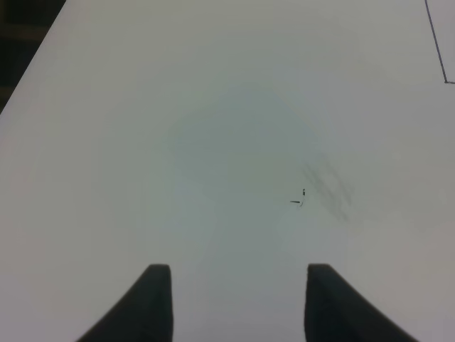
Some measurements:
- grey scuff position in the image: (x=326, y=187)
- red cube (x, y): no red cube visible
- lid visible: nope
